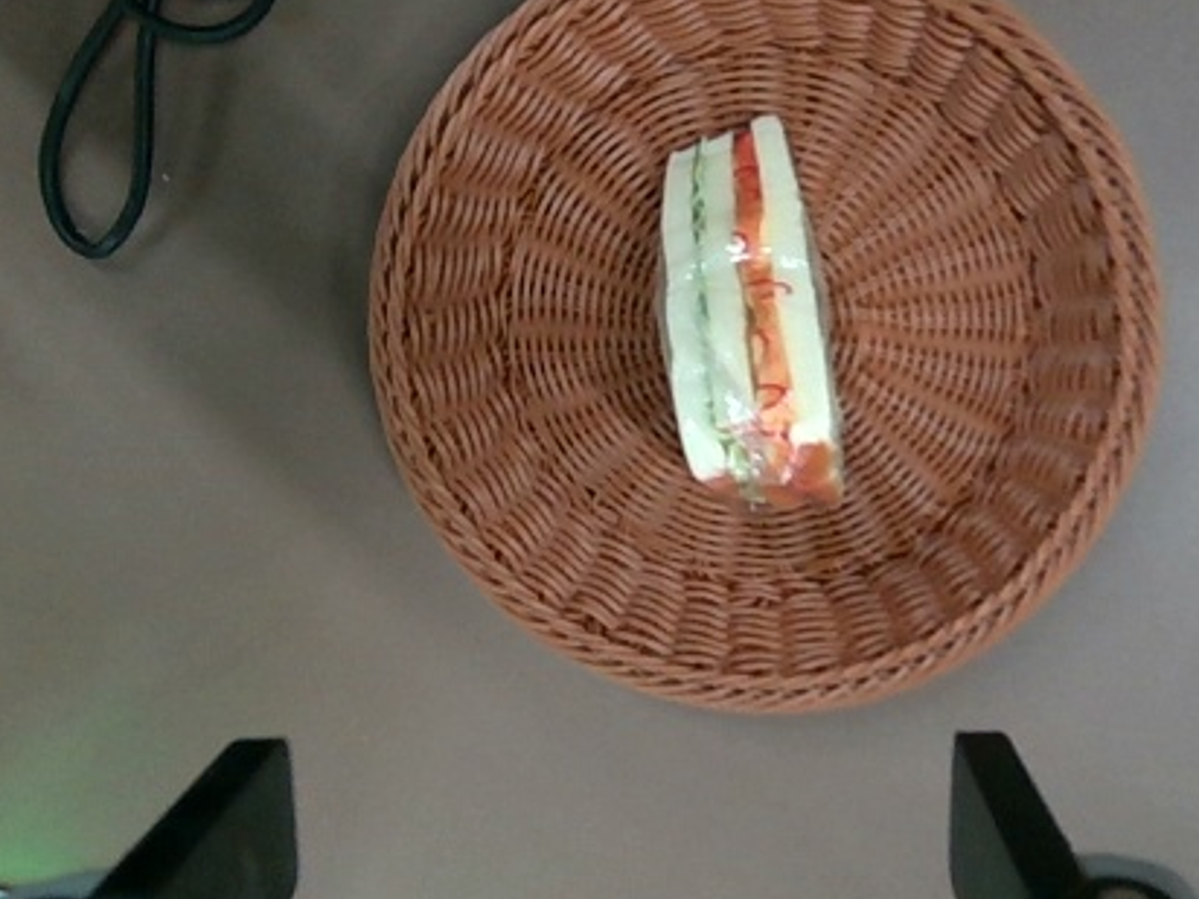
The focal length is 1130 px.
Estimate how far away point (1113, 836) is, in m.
0.496
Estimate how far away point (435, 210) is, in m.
0.425
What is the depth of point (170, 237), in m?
0.478
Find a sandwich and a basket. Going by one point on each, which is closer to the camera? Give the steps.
Sandwich: pixel (752, 309), depth ≈ 37.4 cm
Basket: pixel (993, 161), depth ≈ 44.1 cm
Compare the depths: 37.4 < 44.1
Closer to the camera: sandwich
